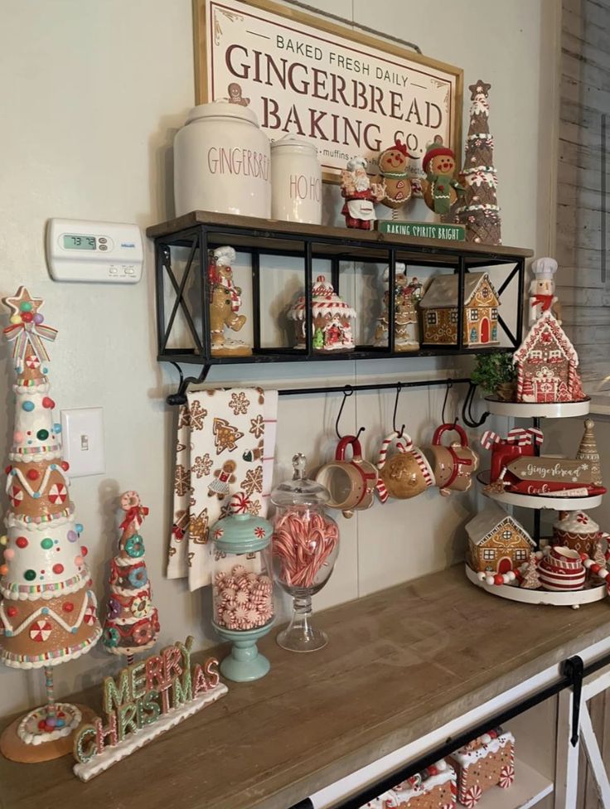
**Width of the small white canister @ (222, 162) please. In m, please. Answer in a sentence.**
That'd be about 0.20 m.

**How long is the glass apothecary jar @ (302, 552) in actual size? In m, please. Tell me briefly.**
Probably 0.39 m.

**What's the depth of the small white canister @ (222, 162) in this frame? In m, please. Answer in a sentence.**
The depth is 1.68 m.

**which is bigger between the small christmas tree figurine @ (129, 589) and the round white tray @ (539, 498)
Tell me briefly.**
The small christmas tree figurine, at its longest.

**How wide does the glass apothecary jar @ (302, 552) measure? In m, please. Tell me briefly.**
The glass apothecary jar @ (302, 552): about 0.13 m.

